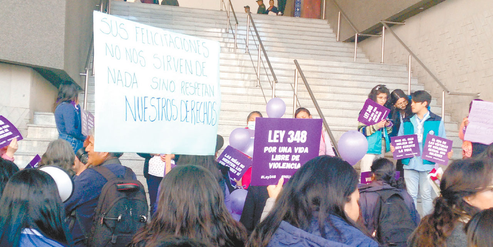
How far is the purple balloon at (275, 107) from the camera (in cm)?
548.4
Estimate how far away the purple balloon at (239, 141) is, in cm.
461.7
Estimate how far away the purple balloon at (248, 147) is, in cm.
475.4
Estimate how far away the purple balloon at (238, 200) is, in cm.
384.4
